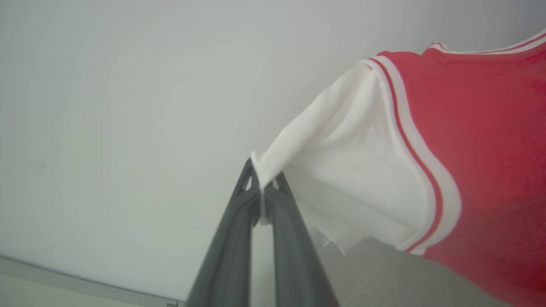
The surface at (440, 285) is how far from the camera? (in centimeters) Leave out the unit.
30.1
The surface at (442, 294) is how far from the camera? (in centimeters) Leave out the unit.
29.3
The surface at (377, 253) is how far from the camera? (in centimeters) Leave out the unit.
39.1
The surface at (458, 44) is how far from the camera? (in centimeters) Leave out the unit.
43.6
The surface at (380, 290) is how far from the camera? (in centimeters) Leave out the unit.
34.8
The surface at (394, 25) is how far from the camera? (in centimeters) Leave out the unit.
39.6
